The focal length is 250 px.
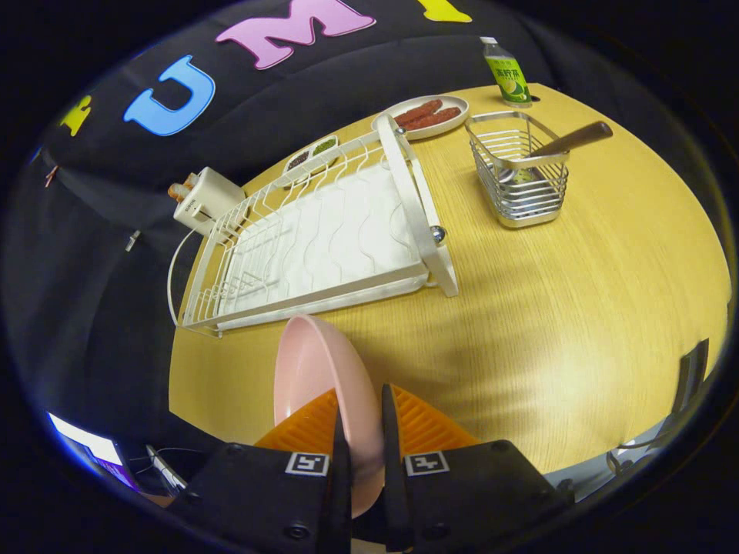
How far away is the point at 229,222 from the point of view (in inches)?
18.49

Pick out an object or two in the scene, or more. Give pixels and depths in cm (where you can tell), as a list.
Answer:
- small divided dish [312, 151]
- green bottle [507, 73]
- wire basket [520, 173]
- white toaster [206, 198]: 45.0 cm
- white dish rack [326, 238]: 35.5 cm
- spoon [568, 142]

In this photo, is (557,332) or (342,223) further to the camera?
(342,223)

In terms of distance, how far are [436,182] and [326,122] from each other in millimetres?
499

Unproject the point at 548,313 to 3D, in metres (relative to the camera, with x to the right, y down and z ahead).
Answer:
(0.157, 0.035, 0.178)

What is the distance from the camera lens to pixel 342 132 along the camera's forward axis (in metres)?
0.580

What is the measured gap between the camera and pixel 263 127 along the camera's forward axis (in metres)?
0.559

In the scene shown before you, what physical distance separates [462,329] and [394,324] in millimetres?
70

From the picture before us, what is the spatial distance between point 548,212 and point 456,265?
0.120 meters

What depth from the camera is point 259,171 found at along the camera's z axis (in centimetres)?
70.8

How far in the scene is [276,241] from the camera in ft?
1.383

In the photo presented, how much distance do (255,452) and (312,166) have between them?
38.9 cm

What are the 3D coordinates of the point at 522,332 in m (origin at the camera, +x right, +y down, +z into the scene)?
(0.132, 0.053, 0.184)

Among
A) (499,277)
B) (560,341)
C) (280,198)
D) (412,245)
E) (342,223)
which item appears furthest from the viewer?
(280,198)

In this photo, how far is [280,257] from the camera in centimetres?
39.1

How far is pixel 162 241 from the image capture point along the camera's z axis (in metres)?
0.789

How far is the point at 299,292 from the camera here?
0.330 m

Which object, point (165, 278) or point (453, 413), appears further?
point (165, 278)
